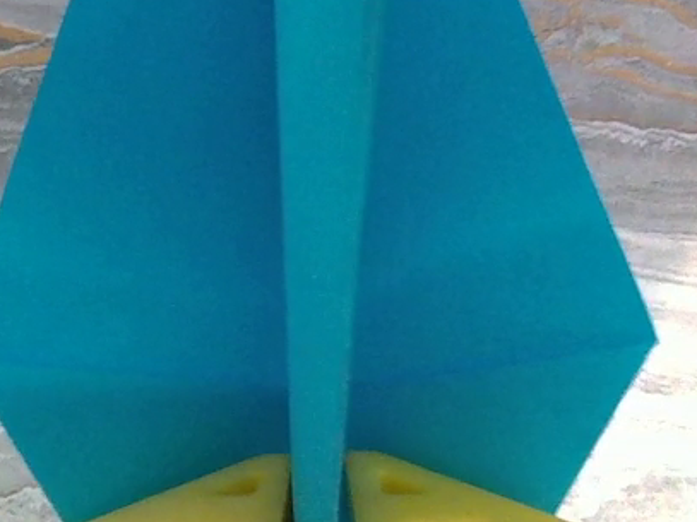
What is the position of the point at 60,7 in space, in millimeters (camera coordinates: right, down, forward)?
(-39, -35, 88)

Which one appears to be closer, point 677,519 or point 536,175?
point 536,175

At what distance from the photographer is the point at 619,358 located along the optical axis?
108 mm

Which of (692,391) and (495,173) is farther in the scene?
(692,391)

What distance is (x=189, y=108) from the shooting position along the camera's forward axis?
0.090 meters

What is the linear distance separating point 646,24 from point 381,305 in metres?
0.057

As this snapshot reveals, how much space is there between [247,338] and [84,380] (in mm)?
24

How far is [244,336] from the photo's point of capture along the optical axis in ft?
0.316

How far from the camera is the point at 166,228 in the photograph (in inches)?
3.66

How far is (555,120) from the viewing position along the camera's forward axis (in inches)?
3.66

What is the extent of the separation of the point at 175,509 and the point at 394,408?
3.5cm

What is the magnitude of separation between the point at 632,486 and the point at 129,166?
0.318ft

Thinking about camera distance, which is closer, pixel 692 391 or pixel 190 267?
pixel 190 267

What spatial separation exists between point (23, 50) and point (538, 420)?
91 millimetres

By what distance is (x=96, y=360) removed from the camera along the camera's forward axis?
9.4 centimetres

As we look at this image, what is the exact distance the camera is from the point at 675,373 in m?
0.113

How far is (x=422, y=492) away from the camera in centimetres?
7.9

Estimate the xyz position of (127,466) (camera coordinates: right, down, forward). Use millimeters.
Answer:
(-32, 30, 97)

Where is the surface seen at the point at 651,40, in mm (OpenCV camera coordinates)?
(45, -33, 100)

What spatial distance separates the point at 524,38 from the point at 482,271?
32mm

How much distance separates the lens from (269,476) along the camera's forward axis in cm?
8.2
